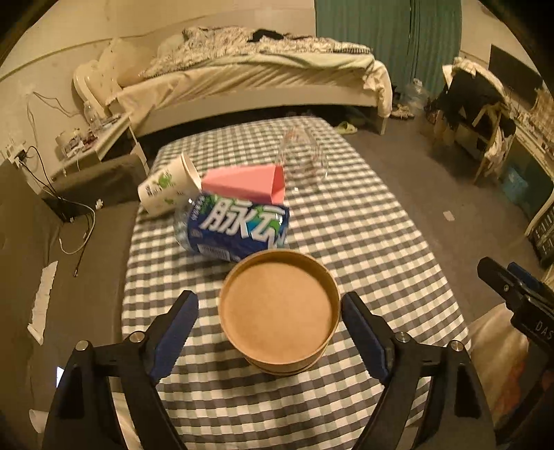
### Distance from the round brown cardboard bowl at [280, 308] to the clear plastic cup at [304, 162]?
27.4 centimetres.

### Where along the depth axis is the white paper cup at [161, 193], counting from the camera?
24.6 centimetres.

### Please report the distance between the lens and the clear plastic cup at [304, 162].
33.5 centimetres.

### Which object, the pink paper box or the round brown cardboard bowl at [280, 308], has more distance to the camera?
The pink paper box.

